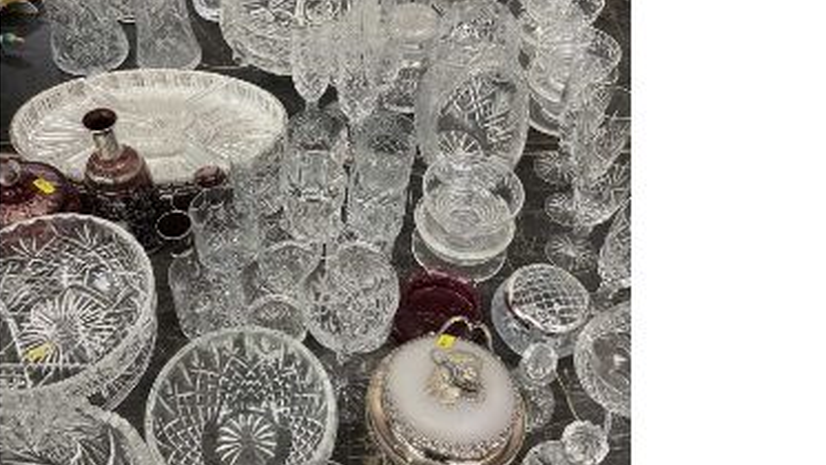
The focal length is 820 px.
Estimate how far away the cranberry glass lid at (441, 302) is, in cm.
115.1
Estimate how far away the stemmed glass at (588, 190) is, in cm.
121.9
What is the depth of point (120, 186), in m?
1.168
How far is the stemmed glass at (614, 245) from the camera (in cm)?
117.6
